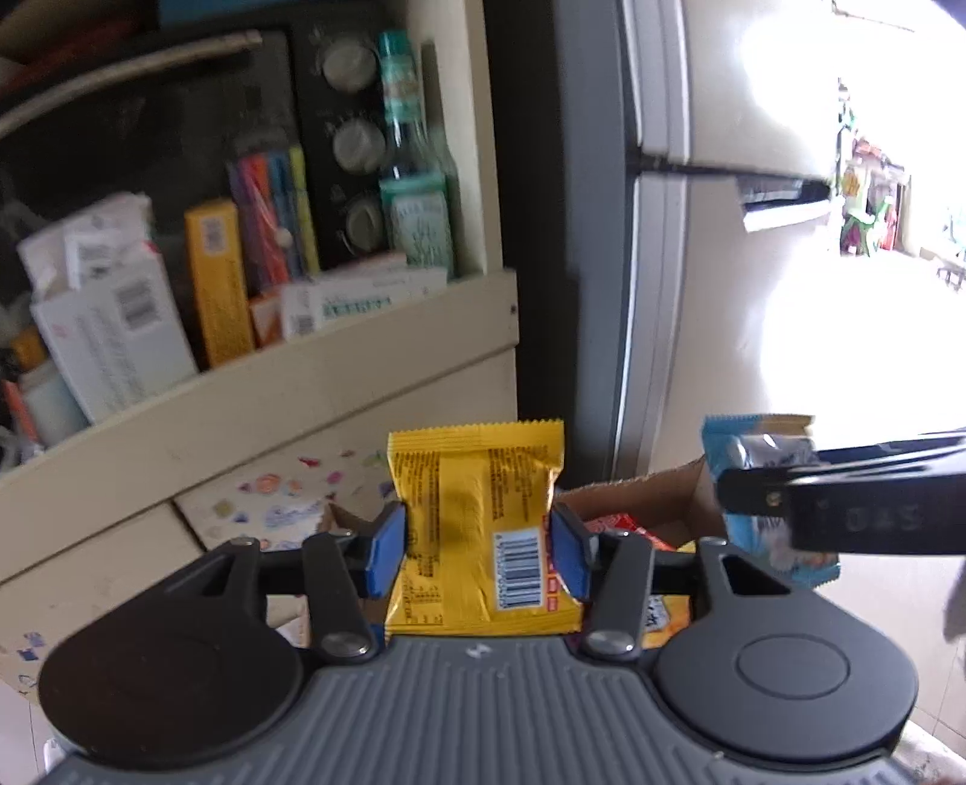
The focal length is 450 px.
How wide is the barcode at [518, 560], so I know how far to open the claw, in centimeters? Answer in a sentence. The estimated width of the barcode at [518, 560] is 1.5 centimeters.
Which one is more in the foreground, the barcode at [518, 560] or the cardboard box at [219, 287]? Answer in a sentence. Of the barcode at [518, 560] and the cardboard box at [219, 287], nearest the camera position is the barcode.
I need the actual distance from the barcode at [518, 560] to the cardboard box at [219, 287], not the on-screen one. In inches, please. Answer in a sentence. The Euclidean distance from the barcode at [518, 560] to the cardboard box at [219, 287] measures 8.6 inches.
